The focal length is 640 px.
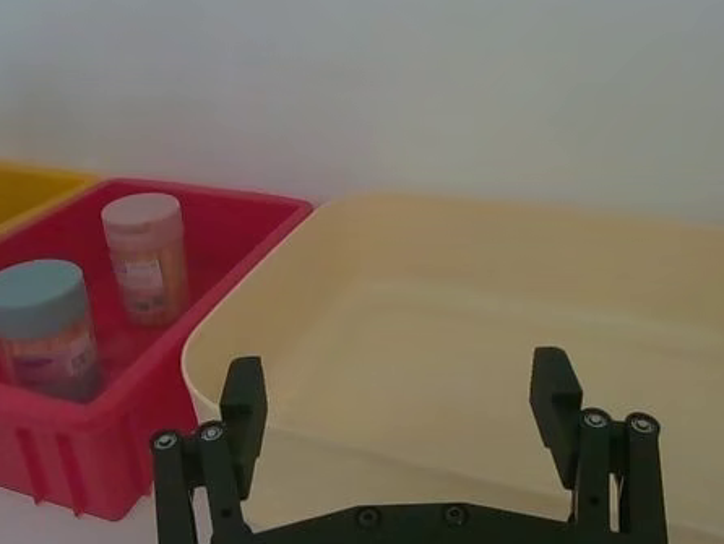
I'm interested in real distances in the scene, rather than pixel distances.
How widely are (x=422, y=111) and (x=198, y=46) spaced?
172mm

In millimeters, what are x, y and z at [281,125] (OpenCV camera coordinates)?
(-60, -109, 471)

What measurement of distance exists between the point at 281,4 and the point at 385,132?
0.369 ft

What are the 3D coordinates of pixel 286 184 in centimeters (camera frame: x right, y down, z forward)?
(-5.8, -6.8, 49.3)

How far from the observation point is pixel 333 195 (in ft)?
1.60

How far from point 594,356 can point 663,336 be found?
52 millimetres

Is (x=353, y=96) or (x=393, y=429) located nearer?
(x=393, y=429)

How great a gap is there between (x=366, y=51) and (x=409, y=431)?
0.25 m

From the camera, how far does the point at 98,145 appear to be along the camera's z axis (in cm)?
52.6

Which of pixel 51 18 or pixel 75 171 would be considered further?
pixel 75 171

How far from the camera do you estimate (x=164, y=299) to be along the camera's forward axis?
429mm

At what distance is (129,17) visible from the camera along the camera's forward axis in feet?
1.52

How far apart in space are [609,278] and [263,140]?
269 mm

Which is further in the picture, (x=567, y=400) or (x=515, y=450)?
(x=515, y=450)

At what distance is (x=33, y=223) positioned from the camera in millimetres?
428

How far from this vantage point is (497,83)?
0.41 metres

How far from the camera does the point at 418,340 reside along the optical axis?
1.403ft

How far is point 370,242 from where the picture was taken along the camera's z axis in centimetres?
46.8

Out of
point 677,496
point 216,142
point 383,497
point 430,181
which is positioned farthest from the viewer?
point 216,142

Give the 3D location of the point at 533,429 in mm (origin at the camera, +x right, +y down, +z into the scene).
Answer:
(95, 87, 357)

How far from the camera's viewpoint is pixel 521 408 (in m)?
0.37

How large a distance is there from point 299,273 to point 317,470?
192 mm

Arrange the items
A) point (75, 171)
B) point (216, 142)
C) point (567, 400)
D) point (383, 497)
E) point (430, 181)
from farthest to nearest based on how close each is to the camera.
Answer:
point (75, 171) → point (216, 142) → point (430, 181) → point (383, 497) → point (567, 400)
